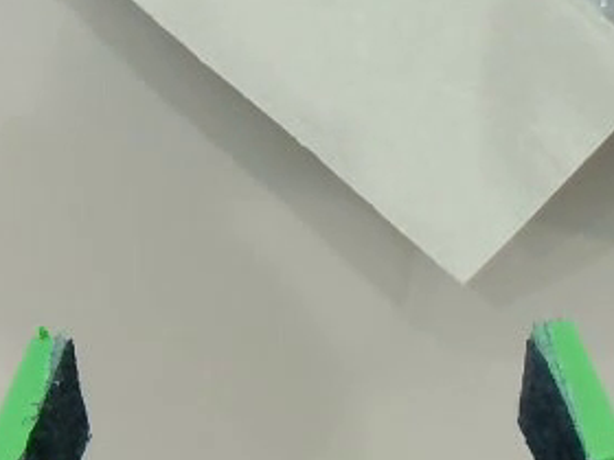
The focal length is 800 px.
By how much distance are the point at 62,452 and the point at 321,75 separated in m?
0.249

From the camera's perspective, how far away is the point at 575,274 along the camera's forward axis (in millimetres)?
386

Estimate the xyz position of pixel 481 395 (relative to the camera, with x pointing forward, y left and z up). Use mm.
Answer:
(390, -88, -84)

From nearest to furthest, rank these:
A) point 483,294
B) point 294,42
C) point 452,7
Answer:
point 452,7 < point 294,42 < point 483,294

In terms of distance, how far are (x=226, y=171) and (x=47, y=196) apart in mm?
98

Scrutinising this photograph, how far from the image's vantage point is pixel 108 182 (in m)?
0.401

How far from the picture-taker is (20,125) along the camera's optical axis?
404 mm

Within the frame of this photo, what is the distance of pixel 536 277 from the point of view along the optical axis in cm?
38.8

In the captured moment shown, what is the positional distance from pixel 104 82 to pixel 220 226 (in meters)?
0.098

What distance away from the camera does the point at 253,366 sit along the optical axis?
1.304ft

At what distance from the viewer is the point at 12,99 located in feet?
1.327

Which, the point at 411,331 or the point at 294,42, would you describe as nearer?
the point at 294,42

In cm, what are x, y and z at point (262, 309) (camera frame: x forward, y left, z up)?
(39.7, 2.2, -4.0)

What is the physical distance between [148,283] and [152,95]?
9.7cm

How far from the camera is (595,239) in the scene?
1.265 ft

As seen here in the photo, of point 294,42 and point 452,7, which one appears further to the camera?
point 294,42

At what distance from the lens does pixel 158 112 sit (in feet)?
1.310

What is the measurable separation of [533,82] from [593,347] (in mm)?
152

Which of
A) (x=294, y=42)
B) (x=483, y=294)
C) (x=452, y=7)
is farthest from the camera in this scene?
(x=483, y=294)

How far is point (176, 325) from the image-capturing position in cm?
40.0

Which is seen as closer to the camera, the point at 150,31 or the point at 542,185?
the point at 542,185

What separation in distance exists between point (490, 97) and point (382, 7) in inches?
2.27

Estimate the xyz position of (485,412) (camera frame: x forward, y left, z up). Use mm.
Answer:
(390, -90, -94)
